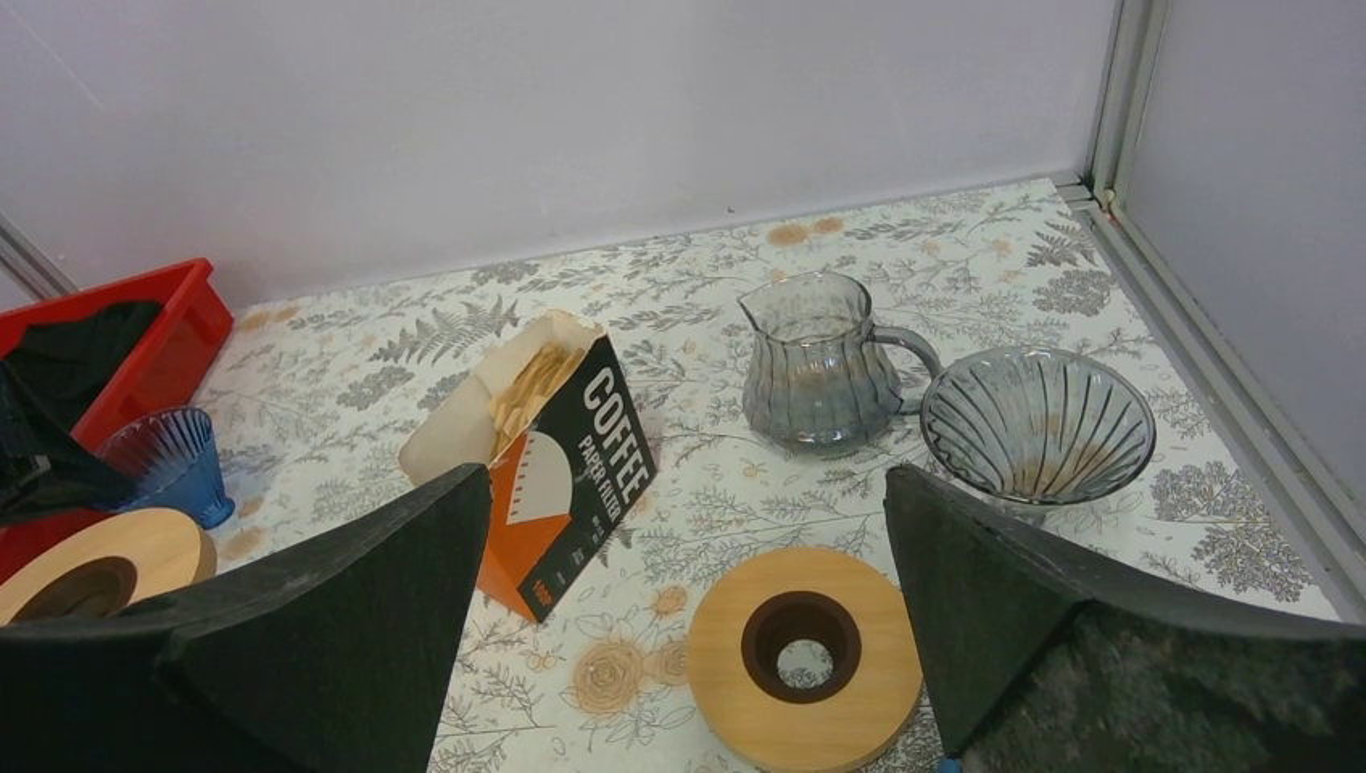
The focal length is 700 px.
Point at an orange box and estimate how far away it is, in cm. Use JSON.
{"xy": [571, 474], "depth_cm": 40.9}
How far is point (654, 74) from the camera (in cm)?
63.9
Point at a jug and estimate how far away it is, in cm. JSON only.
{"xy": [822, 385], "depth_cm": 43.8}
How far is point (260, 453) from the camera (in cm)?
61.2
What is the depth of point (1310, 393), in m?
0.439
